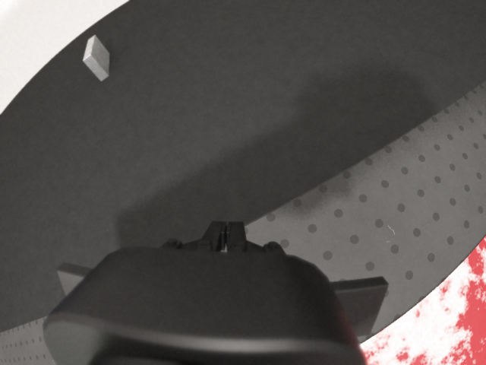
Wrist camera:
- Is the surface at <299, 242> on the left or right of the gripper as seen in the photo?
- Right.
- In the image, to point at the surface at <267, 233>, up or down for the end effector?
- Down.
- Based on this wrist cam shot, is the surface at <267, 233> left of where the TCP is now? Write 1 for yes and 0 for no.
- 0
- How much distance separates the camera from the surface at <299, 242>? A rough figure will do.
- 0.17 m.
